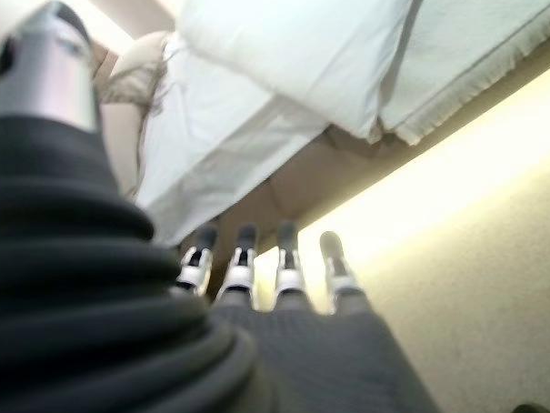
The camera depth at the spot at x=445, y=271 is 0.652 m.
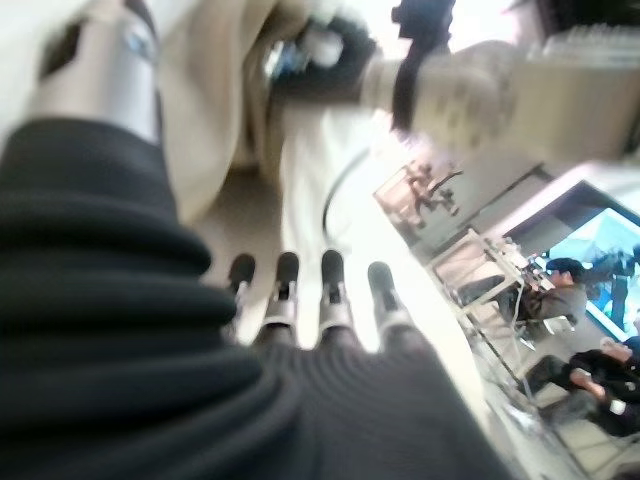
The camera depth at the spot at x=534, y=330 is 2.655 m.
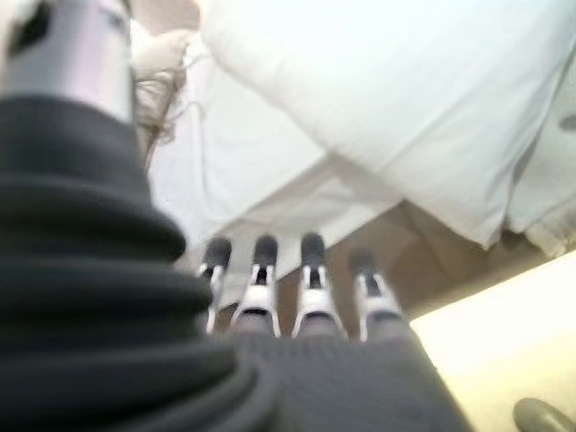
The camera depth at the spot at x=552, y=65 is 0.388 m.
